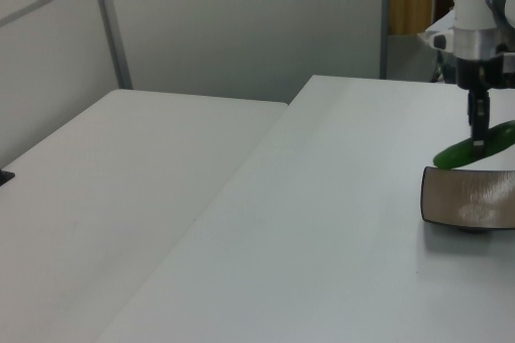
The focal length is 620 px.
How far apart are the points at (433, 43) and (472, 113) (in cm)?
13.8
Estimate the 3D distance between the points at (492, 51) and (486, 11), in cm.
6.5
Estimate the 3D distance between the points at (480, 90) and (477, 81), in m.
0.017
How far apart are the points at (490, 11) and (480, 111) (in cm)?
15.9
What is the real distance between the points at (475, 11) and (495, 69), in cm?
10.4
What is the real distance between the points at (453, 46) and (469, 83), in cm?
6.5
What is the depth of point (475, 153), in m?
1.101
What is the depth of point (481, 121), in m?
1.033
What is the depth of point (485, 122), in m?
1.033
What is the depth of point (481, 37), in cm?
97.5
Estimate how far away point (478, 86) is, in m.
1.027
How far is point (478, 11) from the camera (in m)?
0.958
